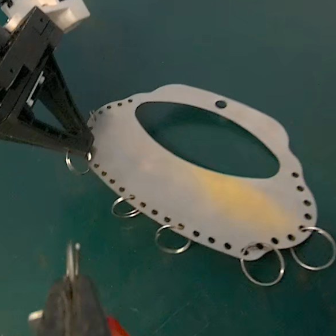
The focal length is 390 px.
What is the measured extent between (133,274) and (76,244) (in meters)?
0.049

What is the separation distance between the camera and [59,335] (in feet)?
0.264

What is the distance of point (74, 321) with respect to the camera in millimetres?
83

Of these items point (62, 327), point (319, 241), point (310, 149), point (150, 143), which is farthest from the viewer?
point (150, 143)

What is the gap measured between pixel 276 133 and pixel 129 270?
14.2cm

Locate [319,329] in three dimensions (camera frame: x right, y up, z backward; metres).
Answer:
(0.073, -0.073, -0.253)

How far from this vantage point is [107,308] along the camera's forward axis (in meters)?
0.282

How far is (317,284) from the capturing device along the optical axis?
26.4 cm

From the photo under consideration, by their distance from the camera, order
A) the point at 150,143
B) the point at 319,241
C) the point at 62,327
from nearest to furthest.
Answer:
the point at 62,327 → the point at 319,241 → the point at 150,143

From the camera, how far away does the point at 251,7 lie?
39.9 cm

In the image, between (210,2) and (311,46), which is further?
(210,2)

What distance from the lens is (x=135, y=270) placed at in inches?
11.43

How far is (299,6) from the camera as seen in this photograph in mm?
383

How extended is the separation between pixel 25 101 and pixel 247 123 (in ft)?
0.570

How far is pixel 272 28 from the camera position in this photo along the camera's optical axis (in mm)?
377

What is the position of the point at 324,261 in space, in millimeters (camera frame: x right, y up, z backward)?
(83, -45, -269)

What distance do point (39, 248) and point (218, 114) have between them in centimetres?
17.7

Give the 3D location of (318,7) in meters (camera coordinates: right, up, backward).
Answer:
(0.133, 0.138, -0.375)

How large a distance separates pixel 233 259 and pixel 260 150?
0.078 metres

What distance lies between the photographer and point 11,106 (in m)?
0.237

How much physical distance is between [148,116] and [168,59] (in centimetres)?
6.9

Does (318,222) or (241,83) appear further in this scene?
(241,83)

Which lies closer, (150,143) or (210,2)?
(150,143)
